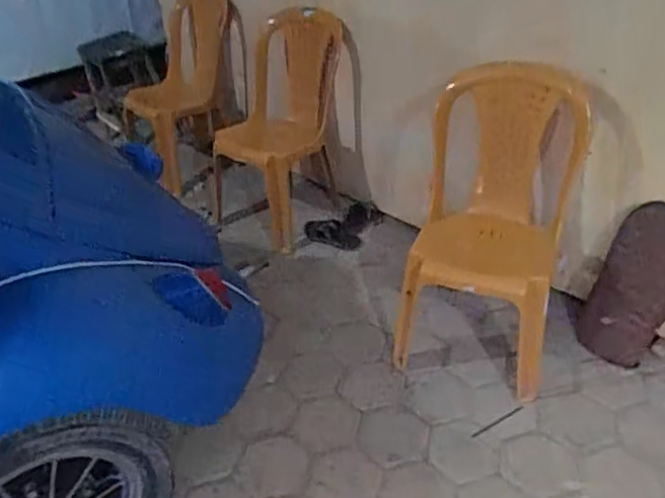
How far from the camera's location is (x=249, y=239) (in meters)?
2.842

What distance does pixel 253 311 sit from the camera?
1761 millimetres

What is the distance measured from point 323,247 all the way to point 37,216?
4.510ft

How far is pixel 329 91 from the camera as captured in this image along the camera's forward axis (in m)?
2.467

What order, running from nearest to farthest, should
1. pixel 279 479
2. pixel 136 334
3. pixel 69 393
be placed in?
pixel 69 393, pixel 136 334, pixel 279 479

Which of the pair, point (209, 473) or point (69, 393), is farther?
point (209, 473)

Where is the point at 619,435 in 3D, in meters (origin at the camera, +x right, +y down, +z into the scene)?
(0.772, 0.503, 1.658)

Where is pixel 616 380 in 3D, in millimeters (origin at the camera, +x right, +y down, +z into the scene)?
(839, 387, 1820)

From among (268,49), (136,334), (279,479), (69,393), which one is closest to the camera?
(69,393)

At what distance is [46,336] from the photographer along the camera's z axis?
119.6 cm

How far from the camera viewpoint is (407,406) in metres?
1.843

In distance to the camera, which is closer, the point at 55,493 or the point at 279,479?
the point at 55,493

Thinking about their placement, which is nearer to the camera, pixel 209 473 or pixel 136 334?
pixel 136 334

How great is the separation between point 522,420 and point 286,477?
67.8 centimetres

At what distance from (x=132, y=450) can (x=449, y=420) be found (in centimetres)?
91.0

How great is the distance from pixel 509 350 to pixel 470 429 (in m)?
0.401

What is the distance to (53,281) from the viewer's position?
125.5 centimetres

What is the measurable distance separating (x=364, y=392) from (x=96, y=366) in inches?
35.33

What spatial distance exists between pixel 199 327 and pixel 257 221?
1.389m

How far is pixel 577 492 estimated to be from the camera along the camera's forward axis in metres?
1.536

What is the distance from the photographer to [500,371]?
1.883 m

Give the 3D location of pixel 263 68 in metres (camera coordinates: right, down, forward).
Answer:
(-0.319, -0.832, 2.837)

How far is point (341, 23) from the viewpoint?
6.849 ft
